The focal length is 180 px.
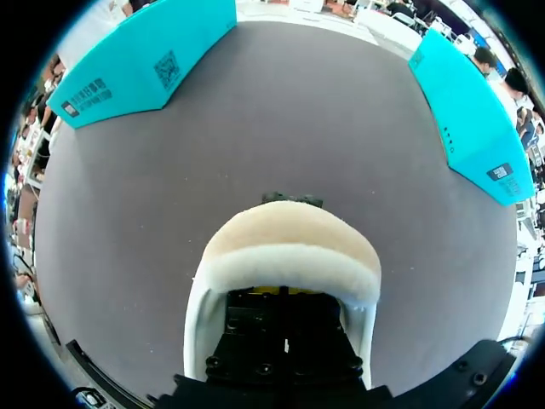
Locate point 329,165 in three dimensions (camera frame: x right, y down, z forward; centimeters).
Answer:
(4.1, -4.1, 16.2)

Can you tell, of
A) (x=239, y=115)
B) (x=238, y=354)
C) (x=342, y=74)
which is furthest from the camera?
(x=342, y=74)

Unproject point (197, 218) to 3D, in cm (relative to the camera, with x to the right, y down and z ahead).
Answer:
(-7.6, 0.8, 14.4)

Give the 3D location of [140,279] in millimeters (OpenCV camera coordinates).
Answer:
(-146, 70, 126)

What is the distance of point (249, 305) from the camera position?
70 mm

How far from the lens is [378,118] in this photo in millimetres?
182

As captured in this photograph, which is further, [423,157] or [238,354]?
[423,157]

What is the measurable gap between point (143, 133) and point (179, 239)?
0.149 m

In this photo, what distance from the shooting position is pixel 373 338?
13.1 cm

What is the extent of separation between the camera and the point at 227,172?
0.504 feet

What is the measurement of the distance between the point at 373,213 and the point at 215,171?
153 mm

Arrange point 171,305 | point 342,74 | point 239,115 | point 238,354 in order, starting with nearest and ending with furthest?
point 238,354, point 171,305, point 239,115, point 342,74

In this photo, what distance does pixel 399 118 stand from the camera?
7.39 inches

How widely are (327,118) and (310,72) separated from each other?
0.092 meters

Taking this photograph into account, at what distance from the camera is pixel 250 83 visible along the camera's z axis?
17.9 centimetres

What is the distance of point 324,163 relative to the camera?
6.39 inches

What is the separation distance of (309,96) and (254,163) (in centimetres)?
10.9

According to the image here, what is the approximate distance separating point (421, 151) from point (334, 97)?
0.137 m

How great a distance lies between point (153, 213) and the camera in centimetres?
14.1

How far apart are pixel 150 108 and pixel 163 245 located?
18.3 cm

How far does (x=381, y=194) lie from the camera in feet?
0.527

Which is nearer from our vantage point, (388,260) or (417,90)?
(388,260)

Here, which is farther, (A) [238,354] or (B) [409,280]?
(B) [409,280]
